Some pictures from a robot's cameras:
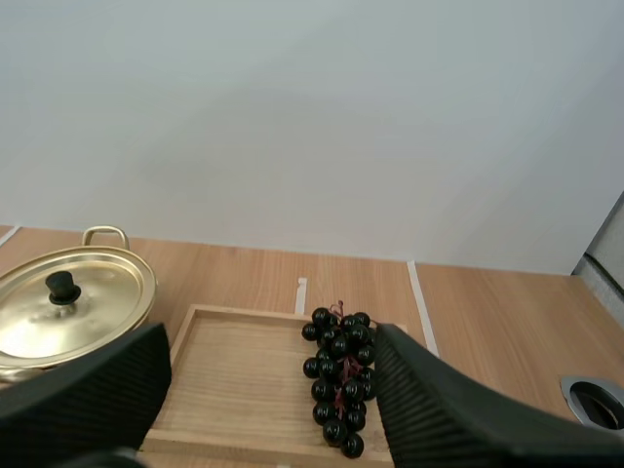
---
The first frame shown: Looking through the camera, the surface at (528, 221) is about 536 mm away.
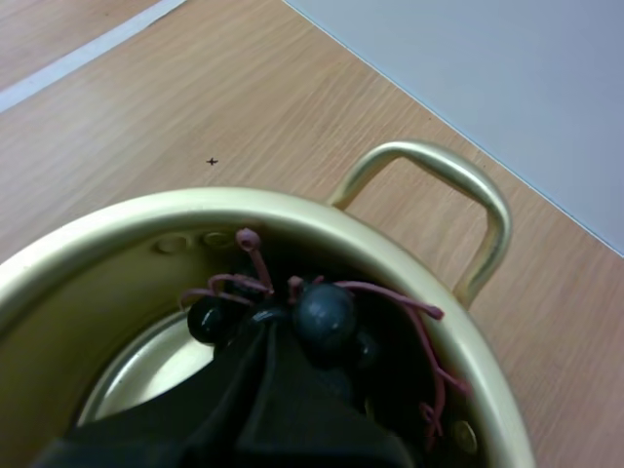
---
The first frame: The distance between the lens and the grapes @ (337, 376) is 369 mm.
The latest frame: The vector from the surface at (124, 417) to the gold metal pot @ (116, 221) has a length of 70 mm.
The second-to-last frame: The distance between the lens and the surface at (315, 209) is 539 mm.
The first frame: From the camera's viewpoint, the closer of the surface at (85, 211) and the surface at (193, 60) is the surface at (193, 60).
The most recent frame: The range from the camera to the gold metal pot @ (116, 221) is 111 mm.
